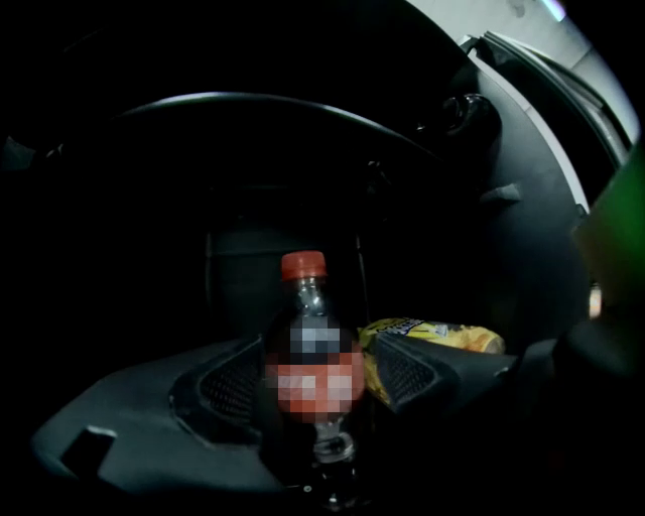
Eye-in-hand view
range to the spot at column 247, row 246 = 0.25 meters
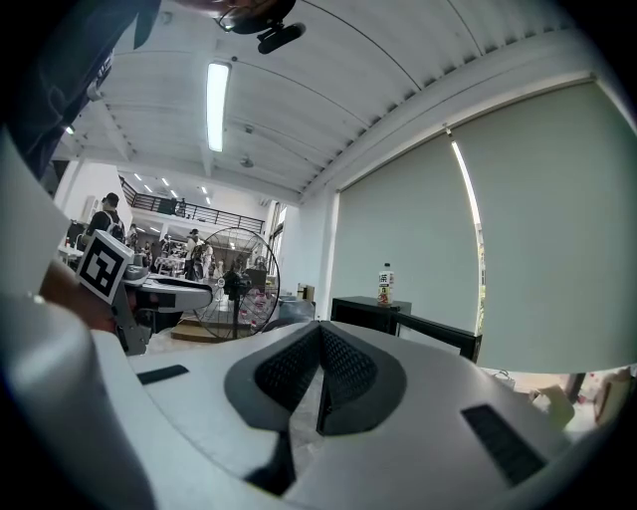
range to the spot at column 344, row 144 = 1.96 meters
